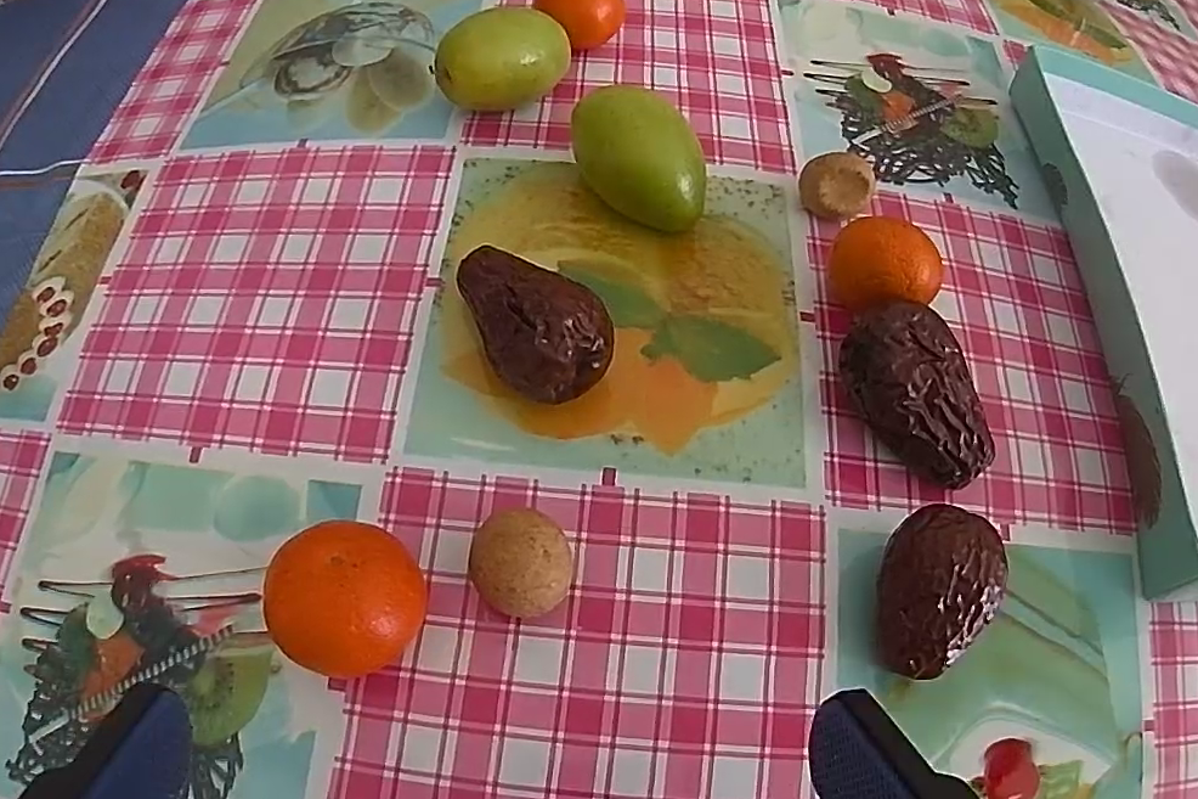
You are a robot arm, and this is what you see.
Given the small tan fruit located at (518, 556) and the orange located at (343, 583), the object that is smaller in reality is the small tan fruit.
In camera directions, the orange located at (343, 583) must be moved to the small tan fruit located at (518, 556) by 4 centimetres right, 1 centimetre up and 1 centimetre forward.
